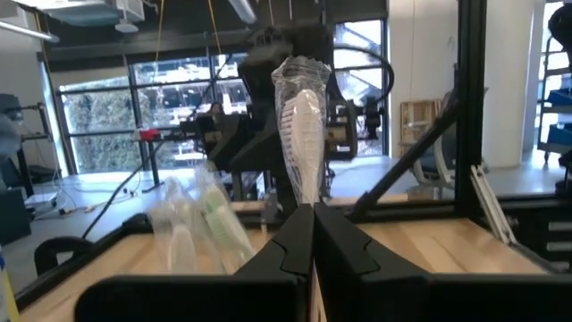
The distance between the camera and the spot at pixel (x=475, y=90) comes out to two feet.
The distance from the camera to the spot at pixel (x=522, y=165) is twelve feet.
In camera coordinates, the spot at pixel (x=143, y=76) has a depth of fifteen feet.
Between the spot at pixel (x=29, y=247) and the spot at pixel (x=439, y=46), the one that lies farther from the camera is the spot at pixel (x=439, y=46).
